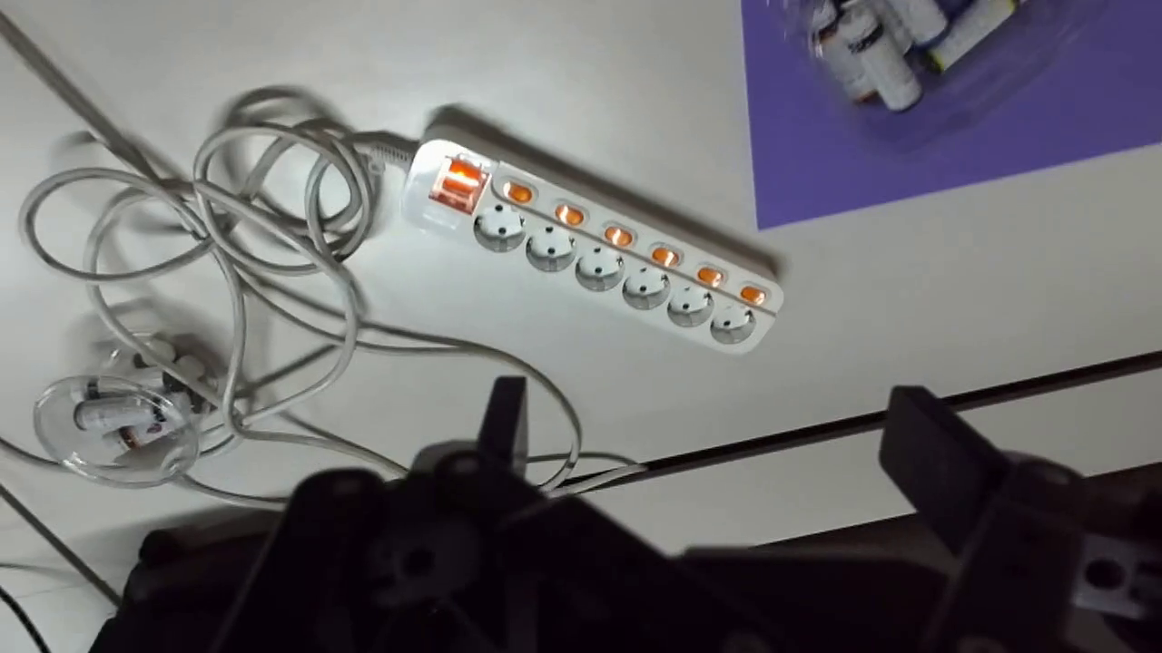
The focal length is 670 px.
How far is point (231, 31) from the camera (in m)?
0.44
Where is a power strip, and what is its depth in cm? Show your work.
Position in the image: (522, 214)
Edges: (410, 168), (773, 321)
Span in pixels = √((773 - 410)² + (321 - 168)²) = 394 px
Real span ≈ 30.7 cm
Depth = focal length · real span / span in pixels = 670 · 30.7 / 394 = 52.2 cm
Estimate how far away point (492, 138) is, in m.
0.49
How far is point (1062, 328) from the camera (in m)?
0.64
